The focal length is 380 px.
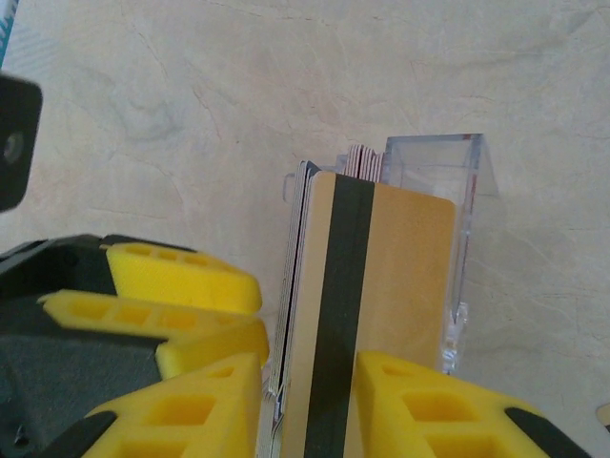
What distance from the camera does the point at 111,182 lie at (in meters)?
0.318

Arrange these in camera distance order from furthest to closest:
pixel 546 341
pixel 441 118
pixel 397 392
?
pixel 441 118 → pixel 546 341 → pixel 397 392

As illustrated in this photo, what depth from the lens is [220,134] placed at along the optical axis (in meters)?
0.257

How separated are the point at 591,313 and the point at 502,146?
7.9cm

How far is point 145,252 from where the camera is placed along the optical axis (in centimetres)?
15.5

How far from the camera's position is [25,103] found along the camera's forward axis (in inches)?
4.66

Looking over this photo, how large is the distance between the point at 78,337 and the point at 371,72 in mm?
186

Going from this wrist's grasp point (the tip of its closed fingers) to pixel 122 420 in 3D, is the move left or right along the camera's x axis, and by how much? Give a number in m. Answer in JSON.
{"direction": "left", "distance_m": 0.031}

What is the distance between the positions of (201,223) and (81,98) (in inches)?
7.89

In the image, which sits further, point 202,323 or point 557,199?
point 557,199

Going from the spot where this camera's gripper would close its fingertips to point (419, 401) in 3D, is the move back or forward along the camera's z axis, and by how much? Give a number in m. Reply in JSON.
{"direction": "back", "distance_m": 0.022}

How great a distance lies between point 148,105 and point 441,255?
0.277 m

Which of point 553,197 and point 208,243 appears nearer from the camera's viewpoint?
point 553,197

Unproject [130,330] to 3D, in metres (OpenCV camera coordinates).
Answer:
(-0.044, 0.026, 0.096)

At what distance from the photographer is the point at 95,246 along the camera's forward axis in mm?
148

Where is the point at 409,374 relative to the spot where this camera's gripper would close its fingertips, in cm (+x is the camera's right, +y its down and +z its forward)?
(2.1, -0.5, -1.6)

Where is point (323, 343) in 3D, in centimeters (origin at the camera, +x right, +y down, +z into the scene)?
(0.6, 2.7, 9.0)

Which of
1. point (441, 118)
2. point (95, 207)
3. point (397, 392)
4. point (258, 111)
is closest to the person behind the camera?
point (397, 392)

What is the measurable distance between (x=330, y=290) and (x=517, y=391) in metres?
0.127

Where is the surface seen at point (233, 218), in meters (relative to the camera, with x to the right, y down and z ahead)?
(-0.045, -0.008, 0.248)

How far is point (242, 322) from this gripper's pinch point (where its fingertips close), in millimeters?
30

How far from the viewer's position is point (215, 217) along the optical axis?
256 mm

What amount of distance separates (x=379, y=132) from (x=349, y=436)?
15.2 centimetres

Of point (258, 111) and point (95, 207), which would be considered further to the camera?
point (95, 207)

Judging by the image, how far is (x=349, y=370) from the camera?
0.092 meters

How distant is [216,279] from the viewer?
0.505ft

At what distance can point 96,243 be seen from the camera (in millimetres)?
151
